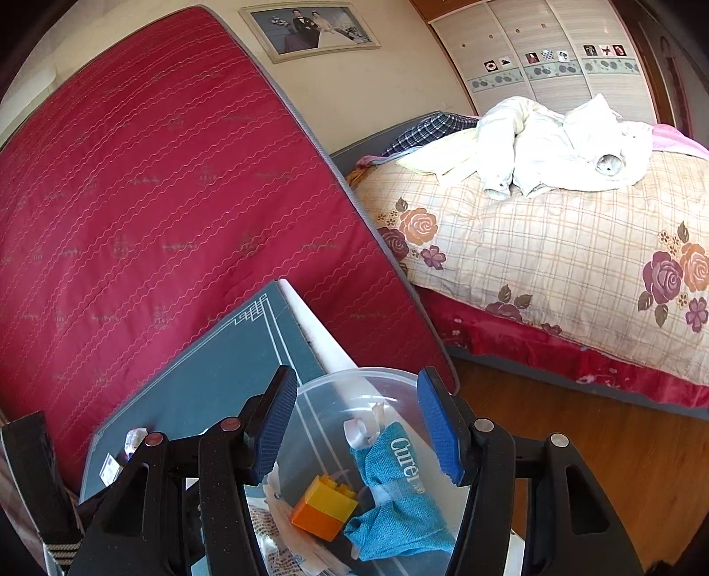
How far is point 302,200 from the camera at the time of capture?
69.5 centimetres

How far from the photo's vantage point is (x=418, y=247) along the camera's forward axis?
0.847 meters

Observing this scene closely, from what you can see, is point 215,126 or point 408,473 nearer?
point 408,473

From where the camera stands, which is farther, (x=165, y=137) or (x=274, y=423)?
(x=165, y=137)

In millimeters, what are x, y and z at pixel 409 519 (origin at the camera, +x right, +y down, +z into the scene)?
(32, 128, 120)

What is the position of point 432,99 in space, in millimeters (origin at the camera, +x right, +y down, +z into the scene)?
(767, -1993, 2094)

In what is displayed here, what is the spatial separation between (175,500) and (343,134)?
80.94 inches

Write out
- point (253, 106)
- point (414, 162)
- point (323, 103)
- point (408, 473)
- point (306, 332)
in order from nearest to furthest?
point (408, 473)
point (306, 332)
point (253, 106)
point (414, 162)
point (323, 103)

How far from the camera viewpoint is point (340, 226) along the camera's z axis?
0.735 metres

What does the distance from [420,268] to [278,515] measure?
2.672 ft

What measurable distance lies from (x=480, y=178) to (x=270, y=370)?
0.797 meters

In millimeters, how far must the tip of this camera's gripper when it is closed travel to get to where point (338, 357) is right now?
193

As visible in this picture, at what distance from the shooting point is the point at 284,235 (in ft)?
2.251

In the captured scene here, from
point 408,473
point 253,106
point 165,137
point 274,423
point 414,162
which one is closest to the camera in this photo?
point 274,423

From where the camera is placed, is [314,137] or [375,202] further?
[375,202]

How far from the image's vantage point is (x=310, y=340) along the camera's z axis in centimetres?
36.7

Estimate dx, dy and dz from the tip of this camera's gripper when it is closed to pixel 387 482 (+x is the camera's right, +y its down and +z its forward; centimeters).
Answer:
(1.9, 7.6, 1.2)

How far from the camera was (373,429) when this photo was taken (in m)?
0.176

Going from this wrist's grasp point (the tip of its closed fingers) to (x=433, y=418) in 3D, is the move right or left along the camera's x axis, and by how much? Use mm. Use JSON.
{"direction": "right", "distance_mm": 27}

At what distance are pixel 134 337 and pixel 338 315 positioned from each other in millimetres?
595

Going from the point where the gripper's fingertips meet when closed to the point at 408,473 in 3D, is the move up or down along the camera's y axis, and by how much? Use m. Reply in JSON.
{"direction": "down", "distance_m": 0.071}

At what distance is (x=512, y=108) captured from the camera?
63.7cm

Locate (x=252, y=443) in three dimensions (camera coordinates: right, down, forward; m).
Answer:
(-0.030, 0.042, 0.069)

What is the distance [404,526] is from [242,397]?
11.15 inches

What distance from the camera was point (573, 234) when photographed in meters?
0.522

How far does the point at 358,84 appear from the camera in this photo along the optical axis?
5.467 feet

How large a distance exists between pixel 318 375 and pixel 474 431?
0.821ft
